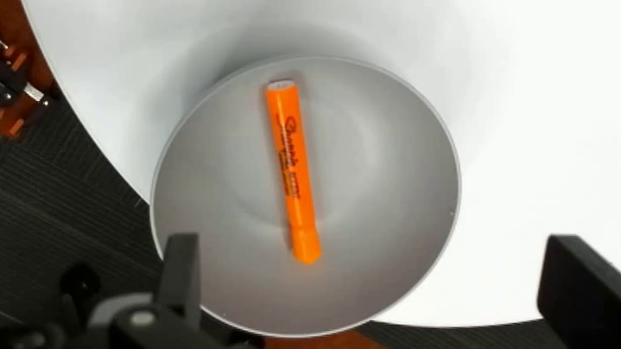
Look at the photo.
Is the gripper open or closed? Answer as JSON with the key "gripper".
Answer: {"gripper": "open"}
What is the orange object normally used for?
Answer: Highlighting or marking text
What's the camera depth reading for the marker @ 293,170?
Answer: 39.0cm
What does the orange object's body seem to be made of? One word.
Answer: Plastic
